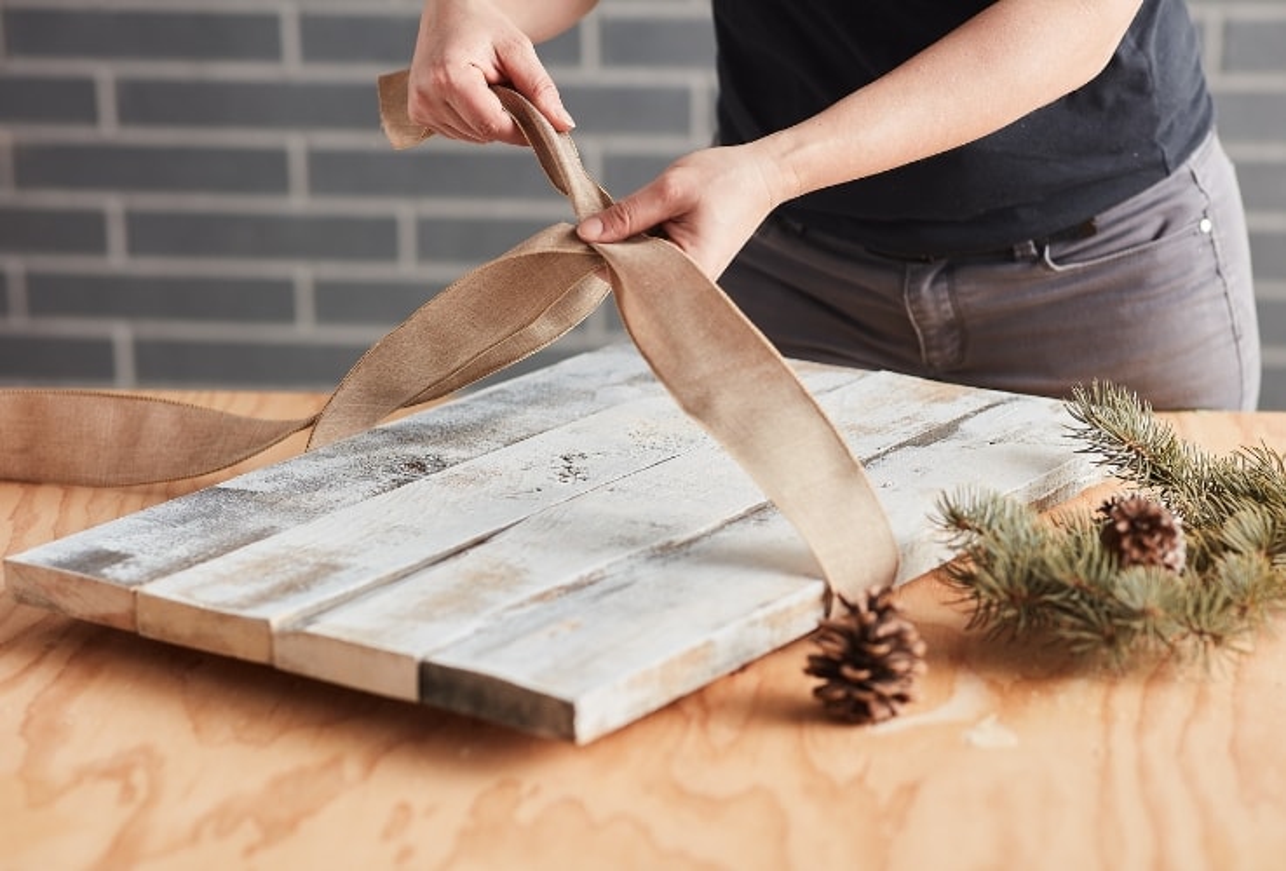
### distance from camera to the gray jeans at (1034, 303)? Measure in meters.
Maybe 1.728m.

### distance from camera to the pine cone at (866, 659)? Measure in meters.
Maybe 1.128m.

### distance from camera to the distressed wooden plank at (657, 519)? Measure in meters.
Maybe 1.257m.

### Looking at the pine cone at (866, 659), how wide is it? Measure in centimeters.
Around 5.0cm across.

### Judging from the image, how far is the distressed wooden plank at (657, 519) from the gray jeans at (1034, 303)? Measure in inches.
Looks like 21.7in.

